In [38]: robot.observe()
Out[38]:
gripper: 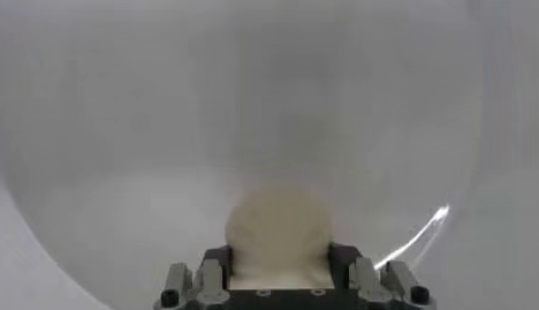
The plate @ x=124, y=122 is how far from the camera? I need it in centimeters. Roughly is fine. 24 centimetres
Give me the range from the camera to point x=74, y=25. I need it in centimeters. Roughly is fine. 23 centimetres
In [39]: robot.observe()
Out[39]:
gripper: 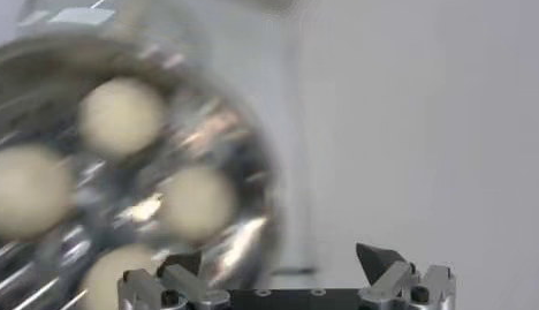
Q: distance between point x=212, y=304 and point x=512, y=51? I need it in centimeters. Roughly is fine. 39 centimetres
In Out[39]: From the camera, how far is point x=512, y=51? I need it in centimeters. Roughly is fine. 38 centimetres
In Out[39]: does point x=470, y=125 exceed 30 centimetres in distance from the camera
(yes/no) yes
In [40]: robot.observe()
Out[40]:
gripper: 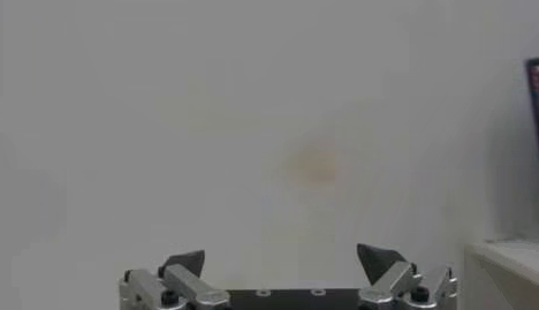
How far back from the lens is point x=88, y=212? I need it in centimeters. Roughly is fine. 56 centimetres
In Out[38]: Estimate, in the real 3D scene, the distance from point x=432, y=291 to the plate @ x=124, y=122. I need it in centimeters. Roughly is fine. 25 centimetres
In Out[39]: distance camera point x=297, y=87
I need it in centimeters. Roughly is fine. 76 centimetres
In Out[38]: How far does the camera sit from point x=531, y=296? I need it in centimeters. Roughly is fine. 30 centimetres
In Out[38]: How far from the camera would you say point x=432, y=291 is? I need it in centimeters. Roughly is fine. 29 centimetres
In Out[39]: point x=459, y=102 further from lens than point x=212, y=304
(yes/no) yes
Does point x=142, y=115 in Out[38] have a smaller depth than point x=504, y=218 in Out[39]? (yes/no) yes
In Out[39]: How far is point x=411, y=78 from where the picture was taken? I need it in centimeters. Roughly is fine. 50 centimetres
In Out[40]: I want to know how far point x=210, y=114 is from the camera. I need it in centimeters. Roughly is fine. 57 centimetres
